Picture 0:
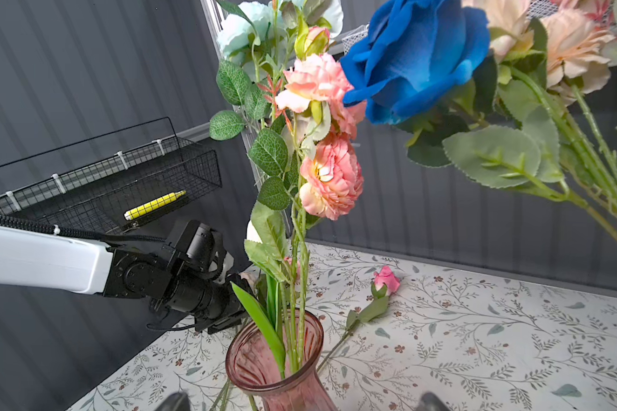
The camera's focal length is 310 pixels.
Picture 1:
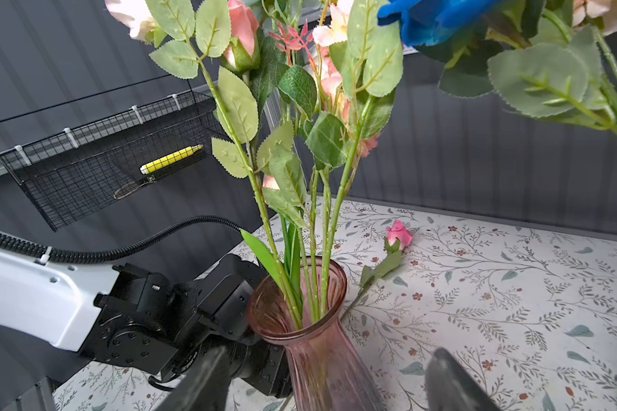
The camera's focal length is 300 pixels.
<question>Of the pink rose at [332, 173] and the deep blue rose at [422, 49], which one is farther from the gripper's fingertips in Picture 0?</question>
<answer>The pink rose.</answer>
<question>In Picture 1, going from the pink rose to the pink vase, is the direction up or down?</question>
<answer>Down.</answer>
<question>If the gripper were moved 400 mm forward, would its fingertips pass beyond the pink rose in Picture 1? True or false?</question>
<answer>True.</answer>
